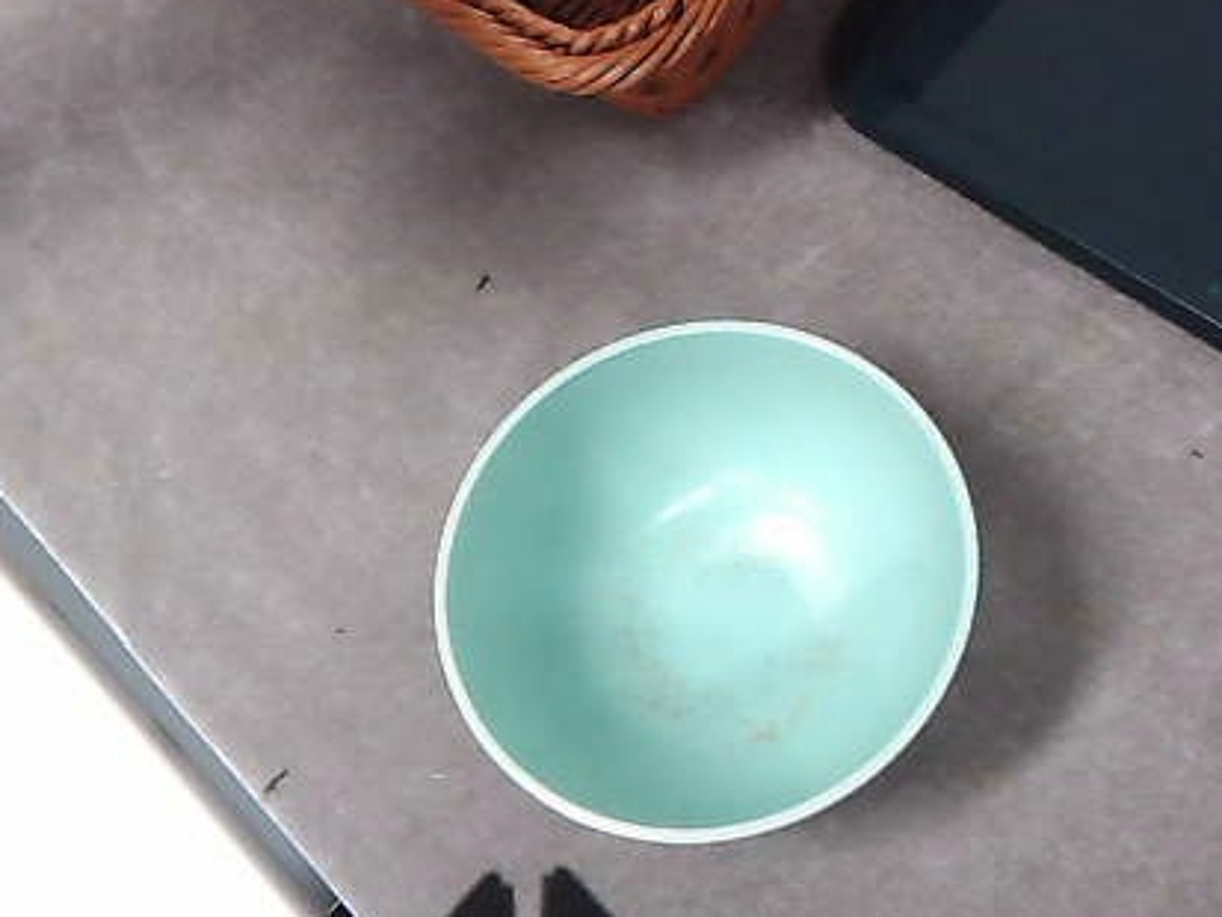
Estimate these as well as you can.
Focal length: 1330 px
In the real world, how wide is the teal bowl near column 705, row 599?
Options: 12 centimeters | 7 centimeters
12 centimeters
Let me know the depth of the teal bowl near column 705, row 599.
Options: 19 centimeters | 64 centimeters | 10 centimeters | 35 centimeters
35 centimeters
